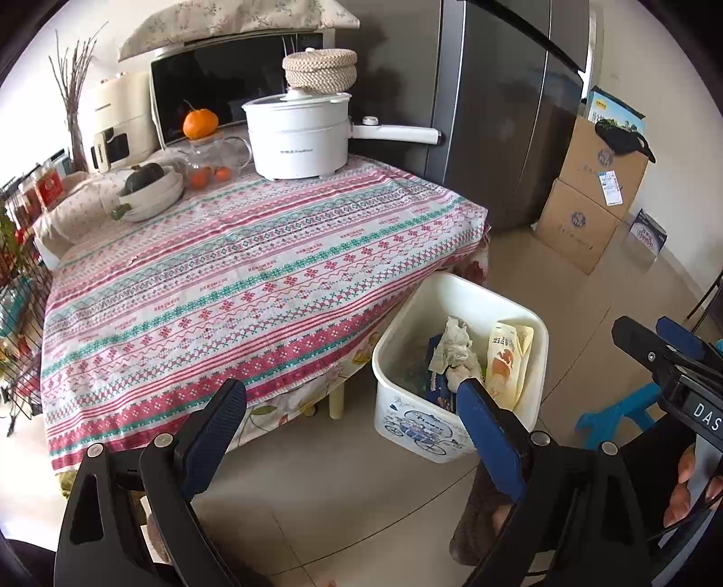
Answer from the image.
Prompt: At which pixel can you see the bin, and how far away, in inches?
Response: (x=398, y=334), 15.0 inches

Prompt: Find the distance between the white electric pot and the camera.
Response: Maybe 18.1 inches.

Prompt: Where in the image do you see the bowl, and how far from the camera (in inches)?
Response: (x=149, y=198), 17.3 inches

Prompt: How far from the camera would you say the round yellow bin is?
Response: I can't answer that: there isn't a round yellow bin in the photo.

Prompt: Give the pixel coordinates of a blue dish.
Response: I can't spot any blue dish.

